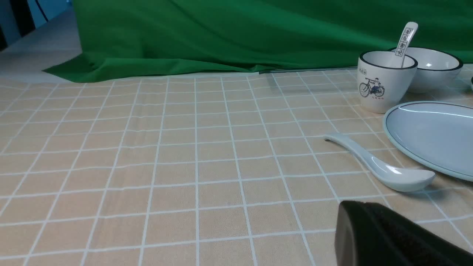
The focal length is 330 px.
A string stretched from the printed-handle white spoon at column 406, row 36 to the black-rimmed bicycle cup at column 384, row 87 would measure nine centimetres.
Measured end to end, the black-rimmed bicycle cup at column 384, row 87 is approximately nine centimetres.
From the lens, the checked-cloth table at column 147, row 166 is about thirty-eight centimetres away.
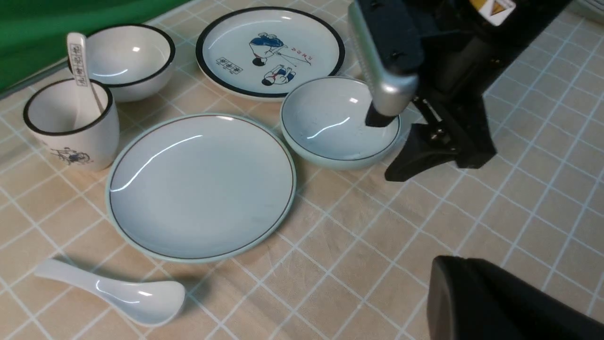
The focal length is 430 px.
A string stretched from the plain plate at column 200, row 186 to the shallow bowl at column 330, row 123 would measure seventeen centimetres.
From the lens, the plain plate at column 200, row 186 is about forty-three centimetres away.
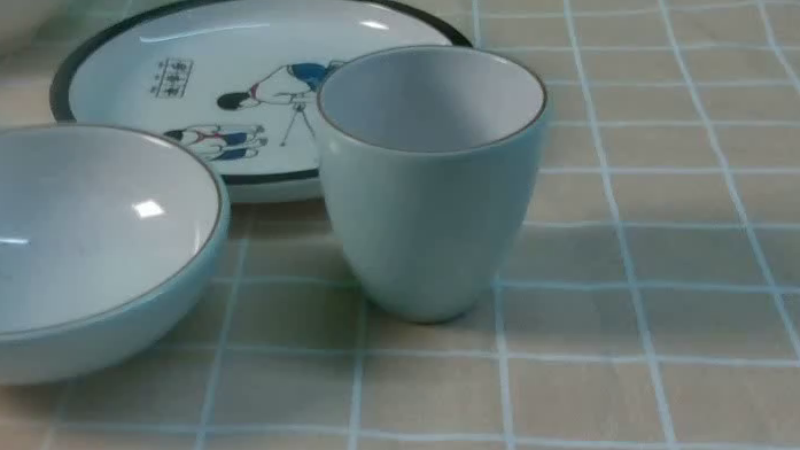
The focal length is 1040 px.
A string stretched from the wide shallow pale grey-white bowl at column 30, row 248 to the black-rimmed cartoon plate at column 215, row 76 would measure sixteen centimetres.
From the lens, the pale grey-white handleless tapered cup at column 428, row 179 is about thirty-one centimetres away.
